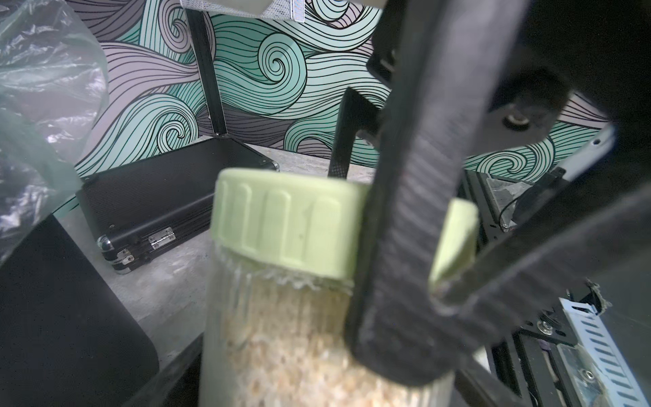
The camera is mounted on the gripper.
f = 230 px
In the wrist image, what vertical offset does the lid at (288, 219) have from the end effector's pointing axis (metres)?
up by 0.064

How much lateral travel brings the tool tip in line with the lid at (288, 219) (metres)?
left by 0.007

i need the depth for the lid at (288, 219)
Give it in metres.
0.049

